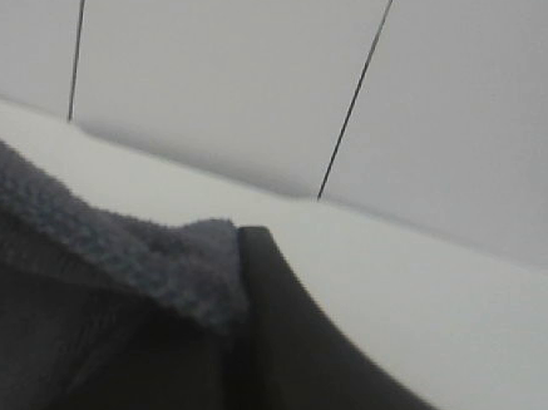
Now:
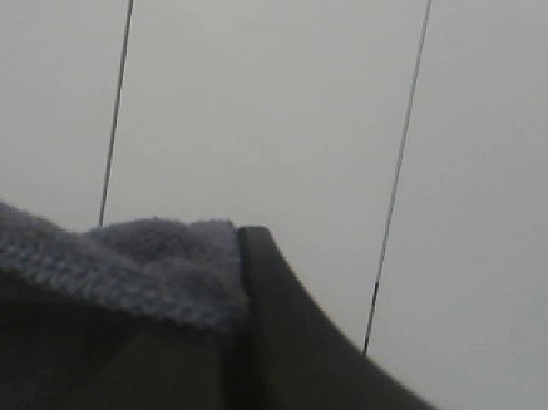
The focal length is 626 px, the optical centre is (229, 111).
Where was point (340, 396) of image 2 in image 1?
on the gripper
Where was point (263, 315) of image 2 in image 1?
on the gripper
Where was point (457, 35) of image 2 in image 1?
out of view
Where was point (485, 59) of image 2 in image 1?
out of view
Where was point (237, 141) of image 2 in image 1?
out of view
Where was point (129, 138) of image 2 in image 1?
out of view
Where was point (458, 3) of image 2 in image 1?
out of view
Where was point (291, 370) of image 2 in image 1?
on the gripper
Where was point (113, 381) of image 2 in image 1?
on the gripper
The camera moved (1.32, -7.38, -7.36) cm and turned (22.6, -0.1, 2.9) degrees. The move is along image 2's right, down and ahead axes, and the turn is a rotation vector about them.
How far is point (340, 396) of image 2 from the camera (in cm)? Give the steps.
Same point in image 1: it moves with the camera, so can't triangulate
Depth ≈ 6.6 cm
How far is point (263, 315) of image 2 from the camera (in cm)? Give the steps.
Same point in image 1: it moves with the camera, so can't triangulate
Depth ≈ 8.5 cm
